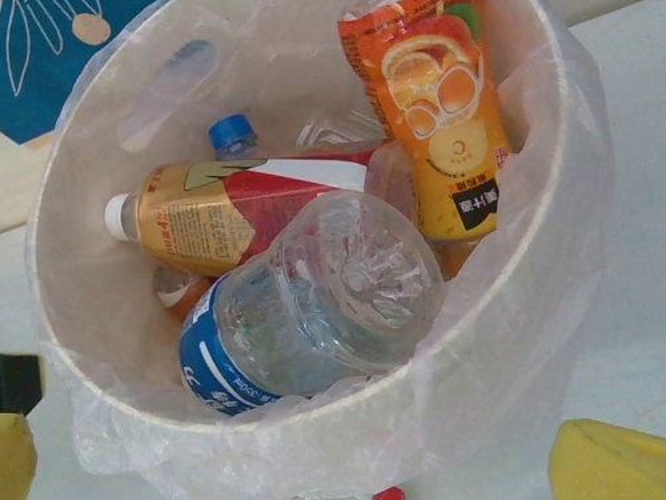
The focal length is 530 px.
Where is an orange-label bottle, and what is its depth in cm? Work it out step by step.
Pixel: (412, 38)
Endpoints: (379, 118), (494, 94)
Apparent size = sqrt((494 - 379)^2 + (118 - 94)^2) = 117 px
Physical size: about 5.3 cm
Distance = focal length * physical size / apparent size = 530 * 5.3 / 117 = 24.0 cm
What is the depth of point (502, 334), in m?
0.173
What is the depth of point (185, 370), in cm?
24.0
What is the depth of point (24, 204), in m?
0.741
